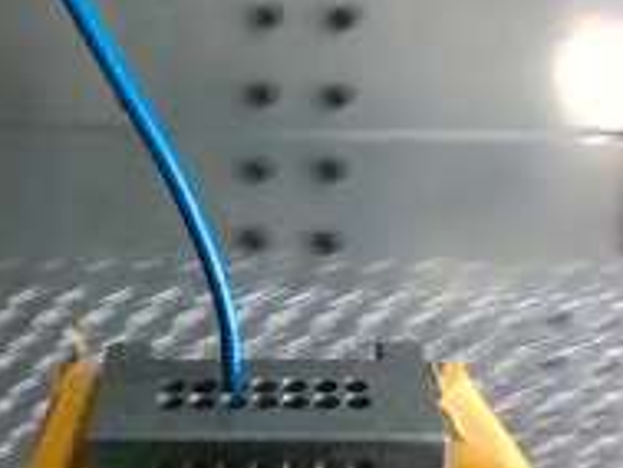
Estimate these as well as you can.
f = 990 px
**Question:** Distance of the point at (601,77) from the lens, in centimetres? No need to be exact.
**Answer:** 41 centimetres.

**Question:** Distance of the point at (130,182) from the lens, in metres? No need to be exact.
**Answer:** 0.41 metres.

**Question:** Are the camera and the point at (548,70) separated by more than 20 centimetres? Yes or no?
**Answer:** Yes.

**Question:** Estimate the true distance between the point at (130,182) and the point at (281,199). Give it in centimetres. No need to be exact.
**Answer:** 6 centimetres.

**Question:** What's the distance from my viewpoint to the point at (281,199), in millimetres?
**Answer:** 415 millimetres.

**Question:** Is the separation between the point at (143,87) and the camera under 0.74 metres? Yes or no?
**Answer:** Yes.

